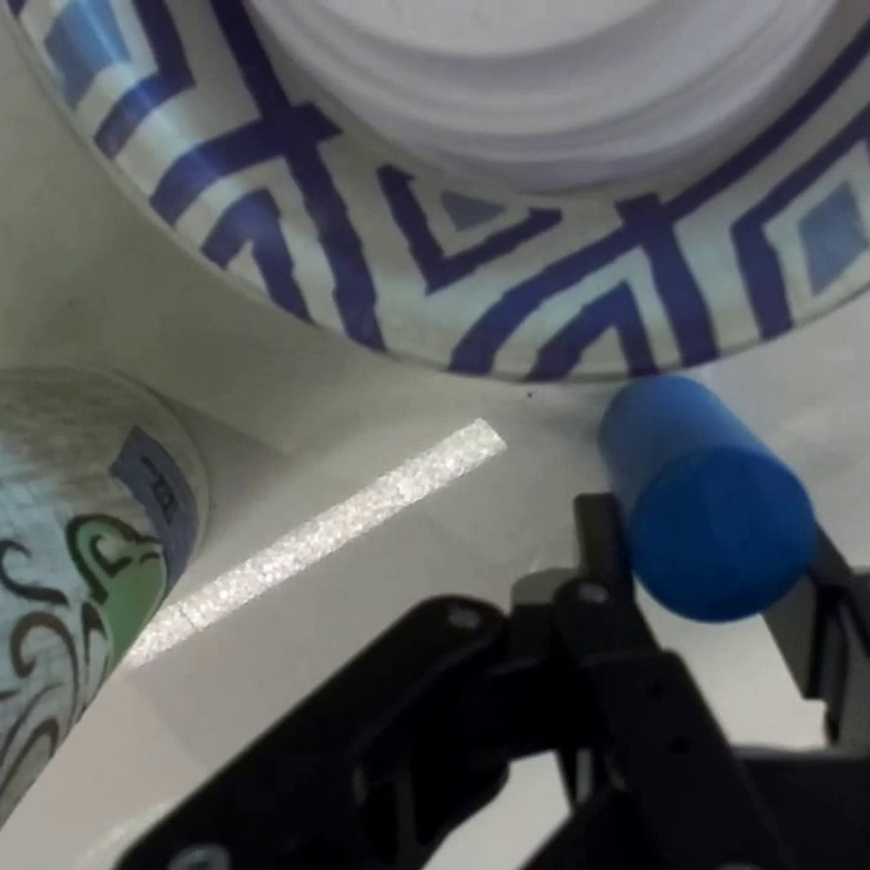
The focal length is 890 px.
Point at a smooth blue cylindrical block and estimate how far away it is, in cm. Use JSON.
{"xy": [712, 497], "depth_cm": 14.0}
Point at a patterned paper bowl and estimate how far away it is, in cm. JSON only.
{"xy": [578, 288], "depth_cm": 13.2}
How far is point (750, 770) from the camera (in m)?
0.093
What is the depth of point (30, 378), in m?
0.182
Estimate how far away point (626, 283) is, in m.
0.132
